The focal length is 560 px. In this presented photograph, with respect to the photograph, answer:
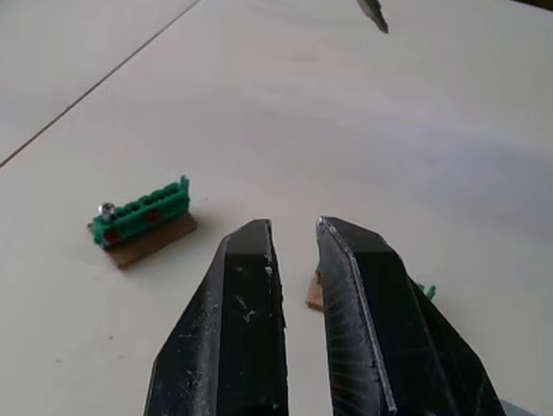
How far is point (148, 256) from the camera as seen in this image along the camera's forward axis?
24.8cm

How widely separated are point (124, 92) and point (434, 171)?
0.623ft

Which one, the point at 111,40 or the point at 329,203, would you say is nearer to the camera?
the point at 329,203

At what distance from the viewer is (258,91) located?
14.11 inches

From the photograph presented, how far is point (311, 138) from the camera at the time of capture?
0.329 m

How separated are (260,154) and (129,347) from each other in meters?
0.137

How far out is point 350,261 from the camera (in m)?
0.078

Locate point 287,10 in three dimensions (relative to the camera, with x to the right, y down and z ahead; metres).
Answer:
(0.008, -0.161, 0.451)

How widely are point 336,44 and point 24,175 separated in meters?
0.252

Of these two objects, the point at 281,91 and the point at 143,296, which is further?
the point at 281,91

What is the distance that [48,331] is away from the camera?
0.213m

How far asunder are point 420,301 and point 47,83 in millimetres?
310

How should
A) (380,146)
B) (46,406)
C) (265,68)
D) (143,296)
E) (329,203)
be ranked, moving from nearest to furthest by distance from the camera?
(46,406), (143,296), (329,203), (380,146), (265,68)

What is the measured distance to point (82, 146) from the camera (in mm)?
292

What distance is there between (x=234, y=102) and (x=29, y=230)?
15.1 cm

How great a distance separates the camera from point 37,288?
8.88 inches

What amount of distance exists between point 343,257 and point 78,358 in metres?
0.160

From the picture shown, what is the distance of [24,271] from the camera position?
230mm

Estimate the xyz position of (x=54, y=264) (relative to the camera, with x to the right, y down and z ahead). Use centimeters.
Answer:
(-9.6, 2.4, 23.5)

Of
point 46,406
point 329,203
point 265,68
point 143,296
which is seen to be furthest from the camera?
point 265,68

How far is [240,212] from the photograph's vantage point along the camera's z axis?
0.277 m

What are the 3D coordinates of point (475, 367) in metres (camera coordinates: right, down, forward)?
(0.024, 0.019, 0.069)
